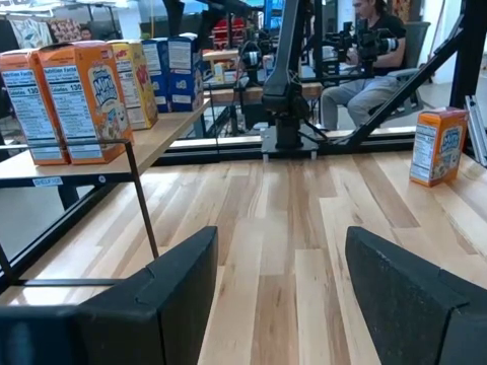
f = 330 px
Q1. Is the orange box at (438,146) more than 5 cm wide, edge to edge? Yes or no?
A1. yes

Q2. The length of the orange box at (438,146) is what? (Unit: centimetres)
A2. 13.0 cm

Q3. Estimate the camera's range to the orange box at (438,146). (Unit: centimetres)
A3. 52.7 cm

